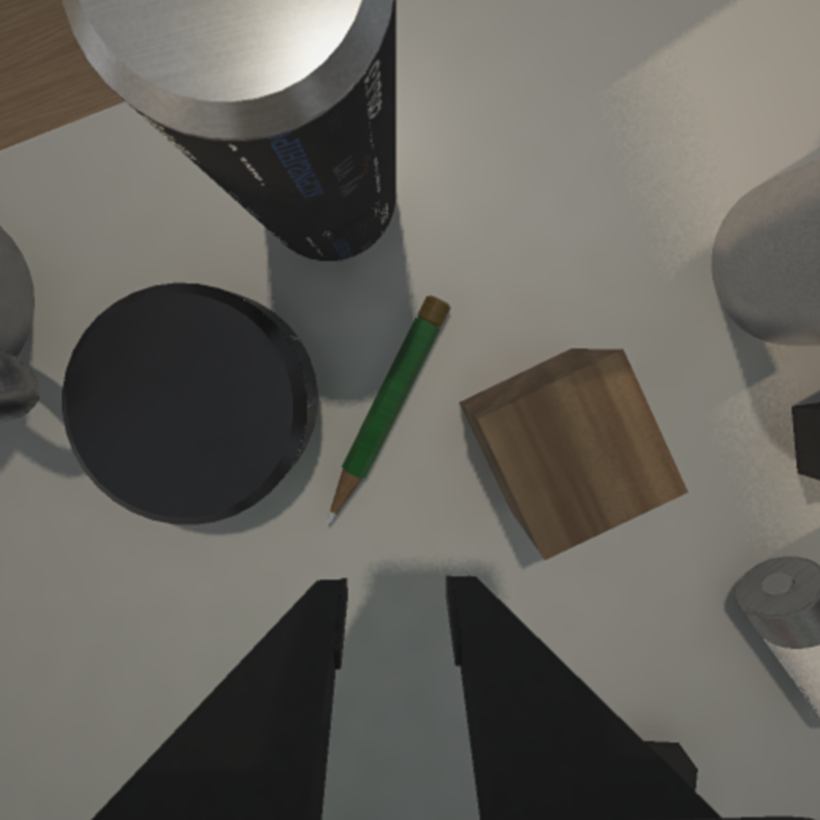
In your own frame, how far and which ways do you need to move to touch the battery seen at <803, 629>? -> right 14.8cm, down 7.2cm, forward 5.6cm
What is the lateral distance, with direction, from the gripper tips to the cube seen at <573, 447>? -> right 5.7cm
my fingertips and the can seen at <189, 402>: how far apart? -> approximately 10.6cm
How far left or right, up or down, and forward or back must the fingertips move to reach the can seen at <255, 67>? -> left 2.1cm, up 9.7cm, forward 0.1cm
Between the surface at <203, 317> and the surface at <124, 584>, which lies closer to the gripper fingers? -> the surface at <203, 317>
Is the gripper going to be short of the cube seen at <573, 447> even after moving 10cm in the direction it points? -> no
The pencil seen at <390, 399> closer than 5cm to the fingertips? -> no
